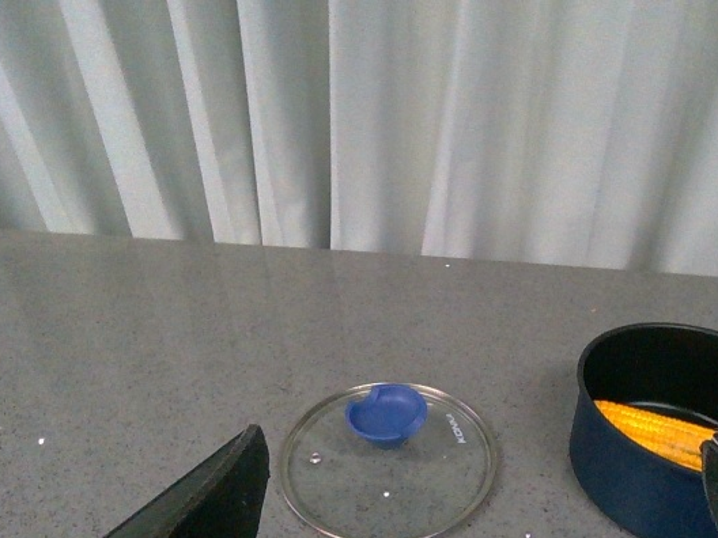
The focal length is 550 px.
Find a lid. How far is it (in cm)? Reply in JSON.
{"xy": [390, 485], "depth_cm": 40.3}
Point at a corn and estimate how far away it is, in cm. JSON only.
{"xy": [673, 438], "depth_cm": 40.0}
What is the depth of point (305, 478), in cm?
40.7
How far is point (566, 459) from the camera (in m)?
0.429
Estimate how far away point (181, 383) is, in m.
0.507
